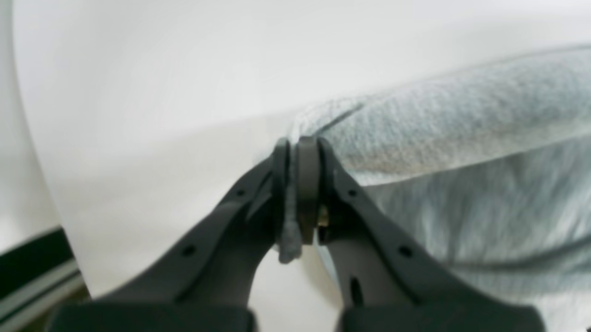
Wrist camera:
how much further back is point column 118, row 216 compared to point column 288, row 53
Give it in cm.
Approx. 7.3 cm.
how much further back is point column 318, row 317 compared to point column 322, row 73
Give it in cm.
Approx. 5.1 cm.
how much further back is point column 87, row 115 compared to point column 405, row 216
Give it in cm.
Approx. 5.6 cm.
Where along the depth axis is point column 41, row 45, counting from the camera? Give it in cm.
Approx. 21.7 cm.
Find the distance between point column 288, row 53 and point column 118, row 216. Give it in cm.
Approx. 22.7 cm.
